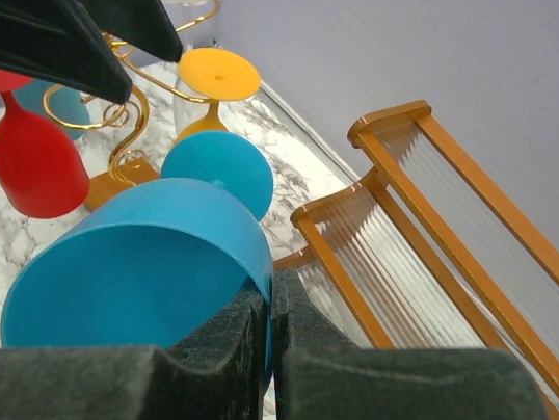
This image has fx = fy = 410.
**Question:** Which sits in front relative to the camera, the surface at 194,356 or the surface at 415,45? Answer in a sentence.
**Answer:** Out of the surface at 194,356 and the surface at 415,45, closest to the camera is the surface at 194,356.

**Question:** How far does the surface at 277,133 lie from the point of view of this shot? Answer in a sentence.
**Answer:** The scene depth at the surface at 277,133 is 32.4 inches.

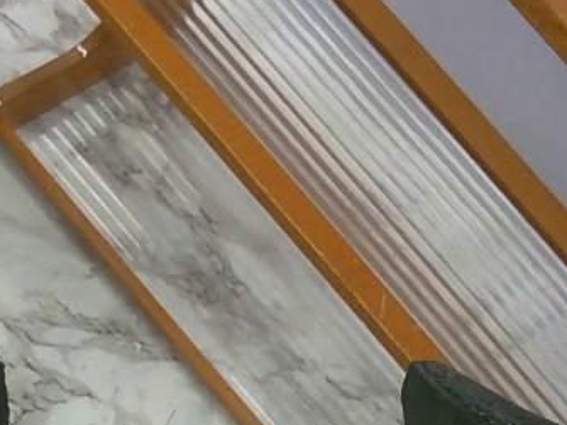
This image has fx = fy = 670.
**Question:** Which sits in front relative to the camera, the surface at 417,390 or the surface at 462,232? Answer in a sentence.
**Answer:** Out of the surface at 417,390 and the surface at 462,232, closest to the camera is the surface at 417,390.

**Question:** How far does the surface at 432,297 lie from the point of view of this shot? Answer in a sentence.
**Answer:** The scene depth at the surface at 432,297 is 20.8 inches.

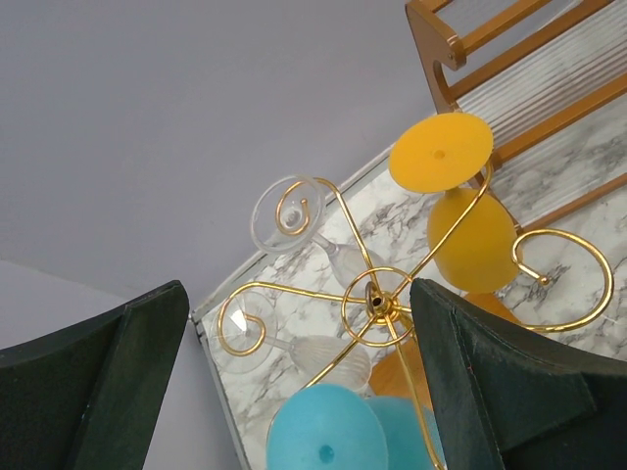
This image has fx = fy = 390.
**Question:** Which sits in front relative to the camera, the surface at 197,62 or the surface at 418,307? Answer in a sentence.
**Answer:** Out of the surface at 197,62 and the surface at 418,307, closest to the camera is the surface at 418,307.

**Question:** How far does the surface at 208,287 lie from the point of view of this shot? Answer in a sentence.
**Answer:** The scene depth at the surface at 208,287 is 30.8 inches.

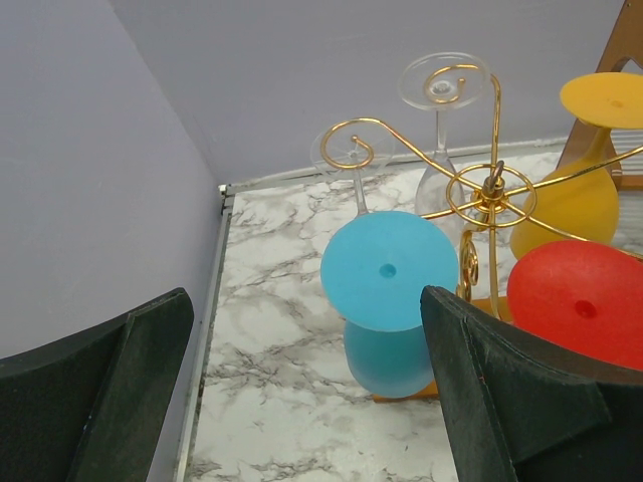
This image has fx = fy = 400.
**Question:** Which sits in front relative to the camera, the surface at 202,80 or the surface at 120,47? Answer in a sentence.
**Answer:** Out of the surface at 202,80 and the surface at 120,47, closest to the camera is the surface at 120,47.

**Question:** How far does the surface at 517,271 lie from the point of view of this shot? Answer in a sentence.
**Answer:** The scene depth at the surface at 517,271 is 8.0 inches.

